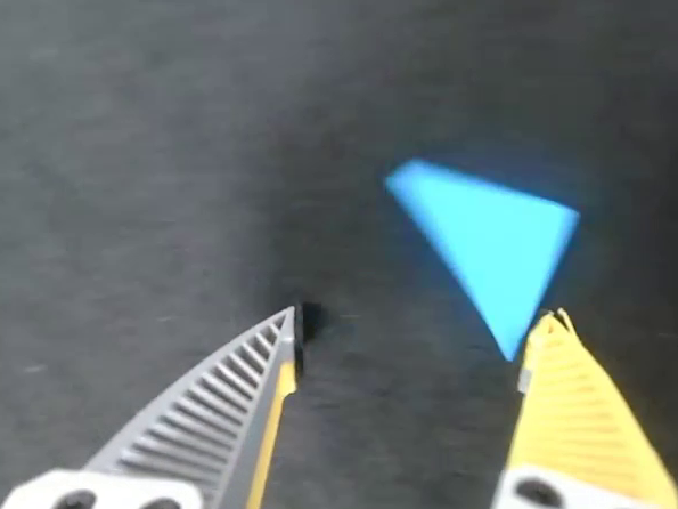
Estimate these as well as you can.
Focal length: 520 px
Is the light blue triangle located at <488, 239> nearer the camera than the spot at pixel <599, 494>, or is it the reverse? spot at pixel <599, 494>
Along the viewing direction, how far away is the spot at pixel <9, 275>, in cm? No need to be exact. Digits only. 11
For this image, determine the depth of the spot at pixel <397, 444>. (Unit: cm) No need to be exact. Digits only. 12
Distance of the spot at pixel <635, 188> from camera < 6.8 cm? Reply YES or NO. NO.
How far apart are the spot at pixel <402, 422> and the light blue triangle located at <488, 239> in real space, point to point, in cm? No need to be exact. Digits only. 4
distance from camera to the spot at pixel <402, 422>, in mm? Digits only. 114
